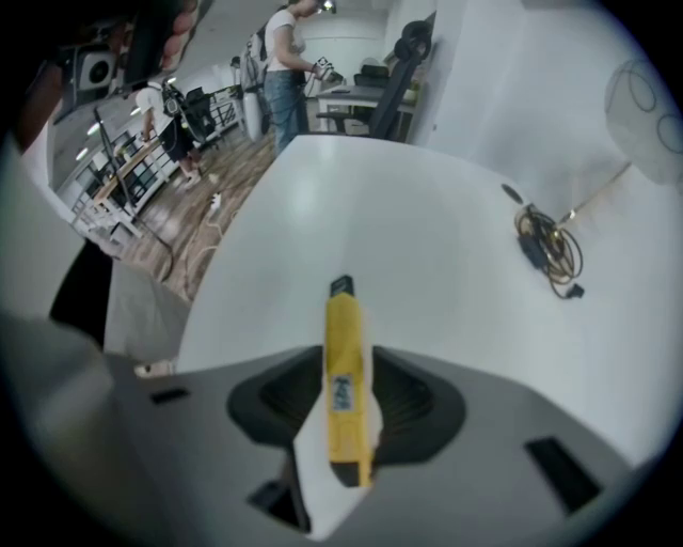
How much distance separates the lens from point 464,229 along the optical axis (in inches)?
7.32

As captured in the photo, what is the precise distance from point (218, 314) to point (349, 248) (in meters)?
0.147

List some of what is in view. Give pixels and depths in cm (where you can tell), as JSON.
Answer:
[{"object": "cable coil", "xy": [549, 247]}, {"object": "white table", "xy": [427, 213], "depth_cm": 19.5}]

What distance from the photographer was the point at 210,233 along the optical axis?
115.5 centimetres

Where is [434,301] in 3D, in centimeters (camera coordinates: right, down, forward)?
(8.4, 3.1, 14.0)

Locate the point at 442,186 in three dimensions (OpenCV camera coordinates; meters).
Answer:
(0.162, -0.141, 0.229)

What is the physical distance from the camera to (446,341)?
0.123 meters

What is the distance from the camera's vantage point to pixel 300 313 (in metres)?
0.132

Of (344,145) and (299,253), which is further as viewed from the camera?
(344,145)

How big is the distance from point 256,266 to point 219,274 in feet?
0.150

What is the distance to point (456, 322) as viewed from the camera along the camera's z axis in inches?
5.17

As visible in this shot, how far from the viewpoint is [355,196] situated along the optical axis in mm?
202

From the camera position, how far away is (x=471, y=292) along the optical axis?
145 mm

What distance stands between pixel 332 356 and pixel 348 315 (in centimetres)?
3.2

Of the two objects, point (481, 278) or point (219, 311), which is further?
point (481, 278)

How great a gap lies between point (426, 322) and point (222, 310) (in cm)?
19.1

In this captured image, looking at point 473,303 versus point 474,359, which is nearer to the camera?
point 474,359

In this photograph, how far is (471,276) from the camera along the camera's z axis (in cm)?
15.4
